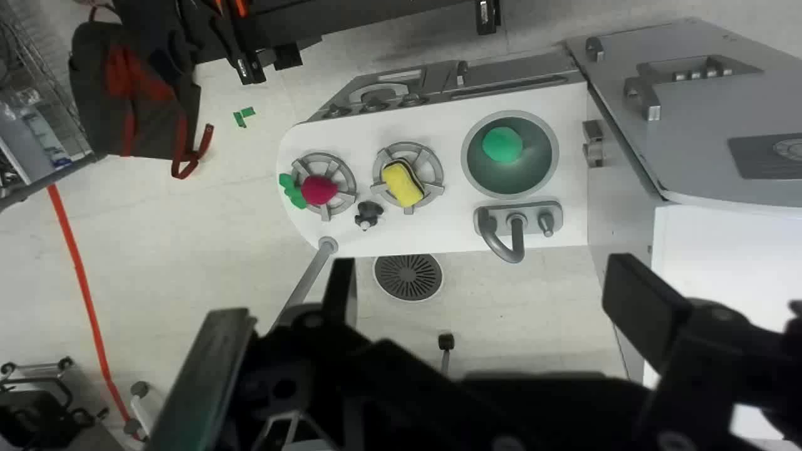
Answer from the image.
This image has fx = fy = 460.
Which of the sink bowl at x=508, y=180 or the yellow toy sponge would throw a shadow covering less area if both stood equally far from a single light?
The yellow toy sponge
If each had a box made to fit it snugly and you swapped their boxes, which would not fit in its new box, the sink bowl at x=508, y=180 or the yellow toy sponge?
The sink bowl
